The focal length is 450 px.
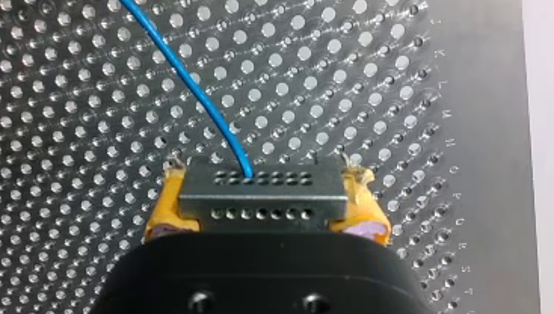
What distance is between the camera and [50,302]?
0.412m

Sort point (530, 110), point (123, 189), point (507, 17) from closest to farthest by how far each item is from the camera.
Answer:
point (507, 17), point (530, 110), point (123, 189)

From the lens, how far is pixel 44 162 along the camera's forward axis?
0.360 meters

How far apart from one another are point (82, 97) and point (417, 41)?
0.792ft

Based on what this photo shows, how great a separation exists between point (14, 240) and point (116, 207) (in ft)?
0.358

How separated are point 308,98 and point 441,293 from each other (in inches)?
7.19

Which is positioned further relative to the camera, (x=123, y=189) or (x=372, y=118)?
(x=123, y=189)

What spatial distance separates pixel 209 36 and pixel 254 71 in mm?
39

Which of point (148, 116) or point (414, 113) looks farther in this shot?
point (148, 116)

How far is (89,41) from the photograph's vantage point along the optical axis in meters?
0.320

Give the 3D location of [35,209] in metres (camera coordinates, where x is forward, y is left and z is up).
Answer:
(0.378, 0.205, -0.044)

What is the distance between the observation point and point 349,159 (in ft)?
1.071

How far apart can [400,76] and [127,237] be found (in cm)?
25.0

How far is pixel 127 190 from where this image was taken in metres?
0.359

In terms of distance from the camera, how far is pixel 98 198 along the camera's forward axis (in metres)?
0.365

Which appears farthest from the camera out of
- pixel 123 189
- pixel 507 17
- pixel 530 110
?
pixel 123 189

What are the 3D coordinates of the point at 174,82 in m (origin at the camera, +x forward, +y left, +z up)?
(0.323, 0.074, 0.054)

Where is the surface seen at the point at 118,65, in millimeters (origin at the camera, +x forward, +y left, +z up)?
(324, 115, 66)

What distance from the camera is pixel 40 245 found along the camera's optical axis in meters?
0.390

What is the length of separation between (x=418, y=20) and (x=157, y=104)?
0.188 metres

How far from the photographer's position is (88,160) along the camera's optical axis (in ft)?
1.162

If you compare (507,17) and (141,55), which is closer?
(507,17)

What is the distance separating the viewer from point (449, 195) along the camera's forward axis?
32.6cm
